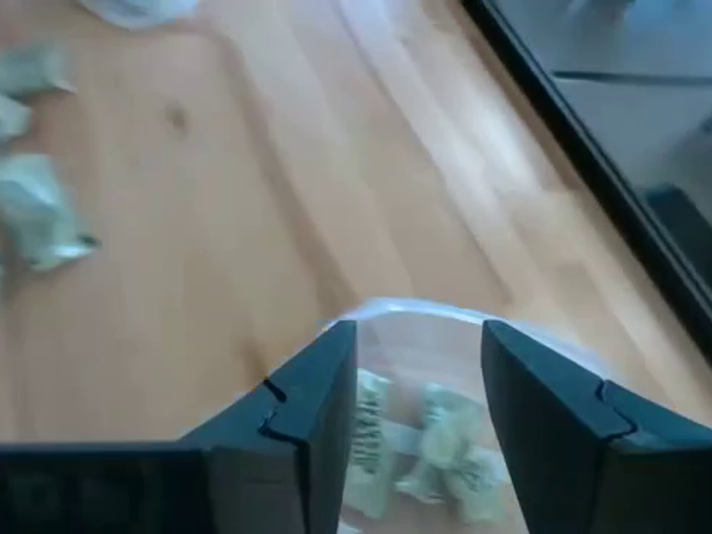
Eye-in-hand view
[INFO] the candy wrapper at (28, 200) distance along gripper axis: 4 inches
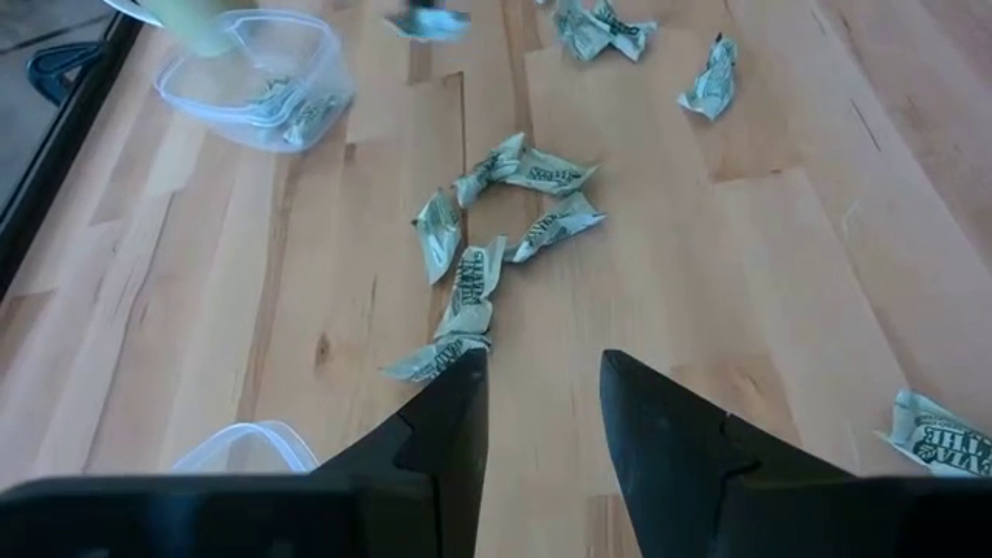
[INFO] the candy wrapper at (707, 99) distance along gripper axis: 8 inches
